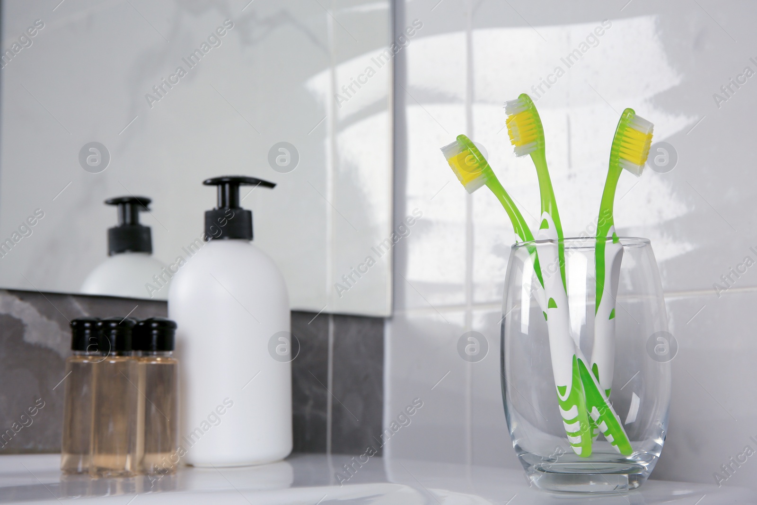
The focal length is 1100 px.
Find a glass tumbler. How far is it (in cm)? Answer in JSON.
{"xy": [596, 353], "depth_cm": 55.7}
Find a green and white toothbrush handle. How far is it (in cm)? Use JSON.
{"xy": [563, 344], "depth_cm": 55.4}
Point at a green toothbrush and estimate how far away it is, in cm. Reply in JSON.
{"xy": [553, 284], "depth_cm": 56.1}
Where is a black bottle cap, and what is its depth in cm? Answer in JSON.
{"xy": [230, 208], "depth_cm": 68.7}
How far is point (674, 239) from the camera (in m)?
0.66
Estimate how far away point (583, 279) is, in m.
0.56
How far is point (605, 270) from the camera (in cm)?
56.2
